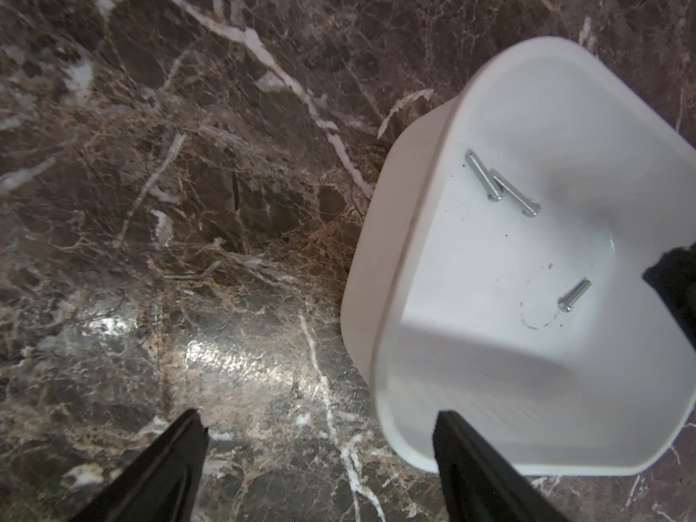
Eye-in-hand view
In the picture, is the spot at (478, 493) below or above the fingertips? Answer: below
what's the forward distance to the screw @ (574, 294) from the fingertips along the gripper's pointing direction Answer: 12.7 centimeters
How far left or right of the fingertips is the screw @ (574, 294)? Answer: 19.6 centimeters to the right
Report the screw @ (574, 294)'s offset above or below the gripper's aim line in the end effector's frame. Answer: 3.5 centimeters down
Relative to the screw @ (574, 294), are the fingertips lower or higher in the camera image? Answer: lower
